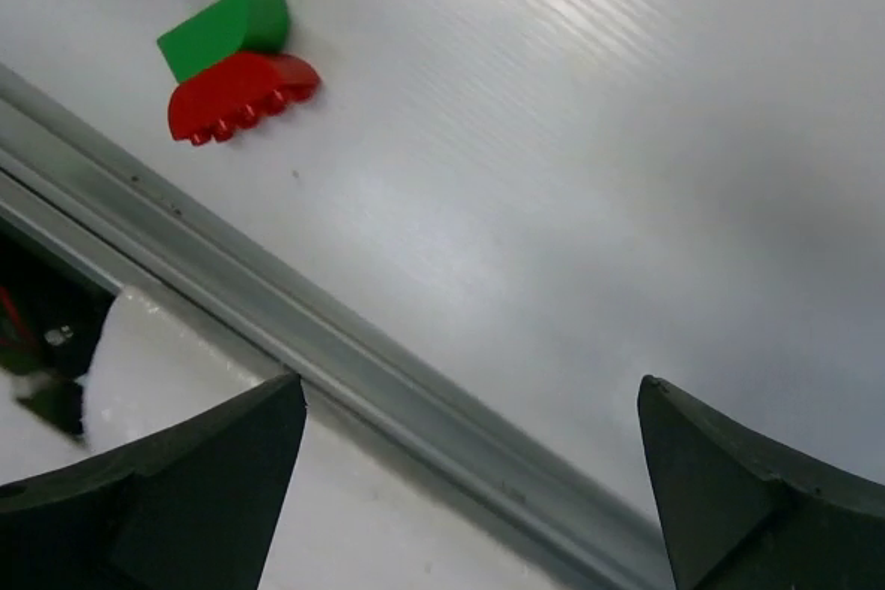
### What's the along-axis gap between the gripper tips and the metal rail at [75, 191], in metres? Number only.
0.182

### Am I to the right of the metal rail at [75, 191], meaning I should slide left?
Yes

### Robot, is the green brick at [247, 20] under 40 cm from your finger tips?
Yes

